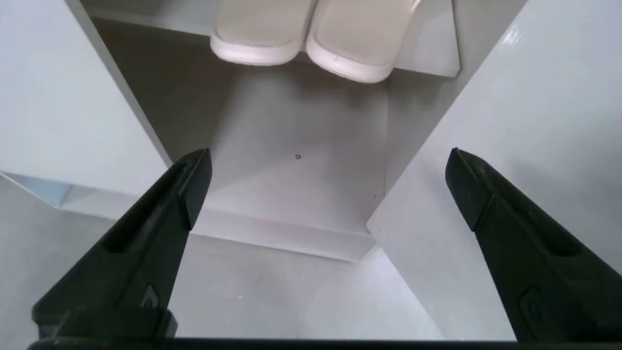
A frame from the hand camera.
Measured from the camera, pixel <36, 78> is 10 inches away.
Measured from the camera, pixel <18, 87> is 10 inches away.
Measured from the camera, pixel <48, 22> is 8 inches away.
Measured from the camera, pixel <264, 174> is 20 inches away.
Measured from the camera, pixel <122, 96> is 10 inches away.
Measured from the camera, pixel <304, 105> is 22 inches away.
